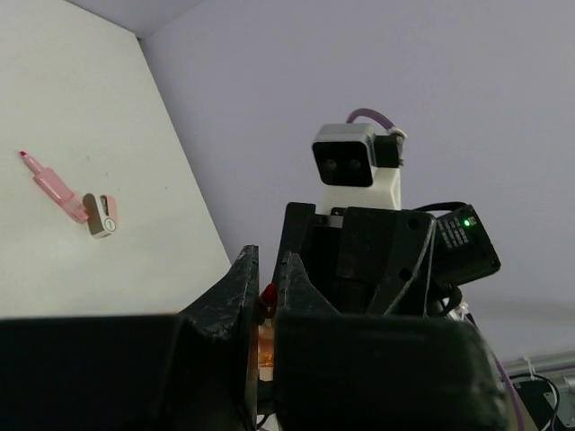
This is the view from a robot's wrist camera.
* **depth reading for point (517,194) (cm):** 69.8
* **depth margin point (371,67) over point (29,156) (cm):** 28.7
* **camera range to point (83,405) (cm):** 2.9
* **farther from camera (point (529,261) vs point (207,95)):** point (207,95)
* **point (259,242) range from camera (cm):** 85.9
